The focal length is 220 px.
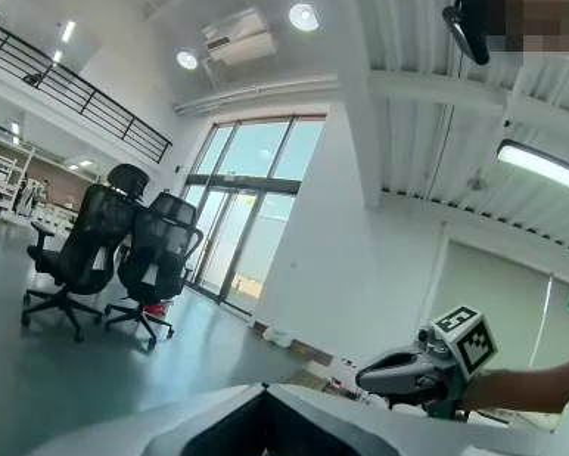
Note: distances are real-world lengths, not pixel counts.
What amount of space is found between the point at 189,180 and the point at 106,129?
2602mm

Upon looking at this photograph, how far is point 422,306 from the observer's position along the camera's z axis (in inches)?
102.82

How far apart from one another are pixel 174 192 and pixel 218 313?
3.85 meters

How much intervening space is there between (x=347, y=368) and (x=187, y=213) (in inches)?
103.72

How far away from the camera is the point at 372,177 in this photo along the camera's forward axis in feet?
9.02

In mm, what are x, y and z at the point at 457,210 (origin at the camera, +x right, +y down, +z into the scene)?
(2457, -345, 2826)

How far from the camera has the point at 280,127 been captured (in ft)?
17.13

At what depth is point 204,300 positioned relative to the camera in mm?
3945

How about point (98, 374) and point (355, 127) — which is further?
point (355, 127)

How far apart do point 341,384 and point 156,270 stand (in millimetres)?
2554

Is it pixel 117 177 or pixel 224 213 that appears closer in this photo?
pixel 117 177

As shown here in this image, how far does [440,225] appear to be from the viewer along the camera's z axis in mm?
2880

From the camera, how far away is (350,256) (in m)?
3.23

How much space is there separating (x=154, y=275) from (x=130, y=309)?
56.9 cm

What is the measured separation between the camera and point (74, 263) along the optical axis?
1018 mm

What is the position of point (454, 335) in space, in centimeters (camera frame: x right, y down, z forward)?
(22.3, 12.6, 22.8)

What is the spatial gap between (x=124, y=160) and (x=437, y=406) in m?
7.06

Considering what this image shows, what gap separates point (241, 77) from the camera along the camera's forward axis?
5.45 m

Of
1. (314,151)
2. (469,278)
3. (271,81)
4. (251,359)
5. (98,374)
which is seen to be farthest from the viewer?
(271,81)

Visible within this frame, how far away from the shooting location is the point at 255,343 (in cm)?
260.4

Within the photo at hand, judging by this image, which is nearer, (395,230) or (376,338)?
(376,338)

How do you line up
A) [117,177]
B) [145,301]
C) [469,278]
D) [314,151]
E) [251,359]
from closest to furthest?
[117,177], [145,301], [251,359], [469,278], [314,151]

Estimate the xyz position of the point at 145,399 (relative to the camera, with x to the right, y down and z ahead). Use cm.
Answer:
(-72.9, 86.7, 80.8)
